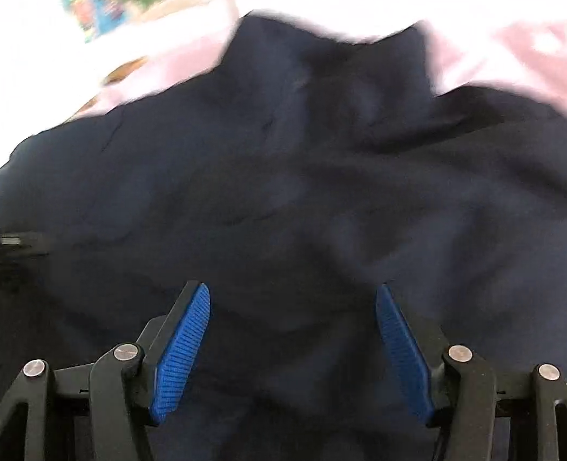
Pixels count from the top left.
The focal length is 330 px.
Can you tell how far the surface at <278, 44> is from the camera in mm?
=> The z-distance from the camera to the surface at <278, 44> is 332 millimetres.
the depth at the surface at <104, 60> in mm?
=> In camera coordinates, the surface at <104, 60> has a depth of 790 millimetres.
From this vantage point, how far off is the surface at <497, 14> in mm?
=> Relative to the camera, the surface at <497, 14> sits at a depth of 376 millimetres.
What is the distance between the camera and the surface at <239, 5> in mm?
=> Along the camera's viewing axis, the surface at <239, 5> is 550 millimetres out.
Give me the depth of the surface at <463, 68>. (in mm)
=> The surface at <463, 68> appears at a camera distance of 316 millimetres.
Is the surface at <463, 9> nearer to the point the photo was taken from than the surface at <504, 49>? Write 1 for yes and 0 for no.
=> 0
How far does the surface at <104, 60> sit from the surface at <463, 68> in mm?
=> The 3D distance between the surface at <463, 68> and the surface at <104, 60> comes to 939 millimetres.
